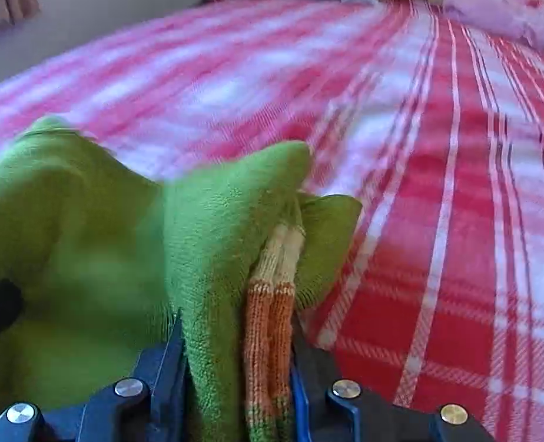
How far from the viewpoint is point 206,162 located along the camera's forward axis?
0.911 ft

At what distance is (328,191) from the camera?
252 mm

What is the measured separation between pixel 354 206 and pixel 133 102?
32.6 centimetres

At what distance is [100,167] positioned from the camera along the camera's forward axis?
0.20 meters

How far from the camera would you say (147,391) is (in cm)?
7.4

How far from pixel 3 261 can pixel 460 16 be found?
137.2 centimetres

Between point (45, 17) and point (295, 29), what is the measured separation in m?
1.23

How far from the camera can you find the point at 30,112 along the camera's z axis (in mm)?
401

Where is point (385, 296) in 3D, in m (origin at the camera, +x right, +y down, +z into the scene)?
(0.058, 0.038, 0.174)

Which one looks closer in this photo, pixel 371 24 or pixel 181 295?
pixel 181 295

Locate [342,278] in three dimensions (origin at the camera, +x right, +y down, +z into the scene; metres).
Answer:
(0.037, 0.030, 0.186)

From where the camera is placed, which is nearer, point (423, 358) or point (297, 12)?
point (423, 358)

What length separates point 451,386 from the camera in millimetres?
130

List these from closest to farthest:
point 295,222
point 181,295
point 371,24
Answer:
1. point 181,295
2. point 295,222
3. point 371,24

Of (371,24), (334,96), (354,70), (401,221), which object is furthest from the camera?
(371,24)

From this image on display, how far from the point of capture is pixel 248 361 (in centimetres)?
9.0

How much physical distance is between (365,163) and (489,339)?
17.0cm

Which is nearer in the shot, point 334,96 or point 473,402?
point 473,402

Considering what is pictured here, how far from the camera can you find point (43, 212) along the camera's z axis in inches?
6.20

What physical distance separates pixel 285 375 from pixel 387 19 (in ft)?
3.46

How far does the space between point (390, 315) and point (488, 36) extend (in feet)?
3.66

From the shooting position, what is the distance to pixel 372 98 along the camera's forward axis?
380 millimetres

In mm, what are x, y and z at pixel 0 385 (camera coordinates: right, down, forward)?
(-107, 67, 104)
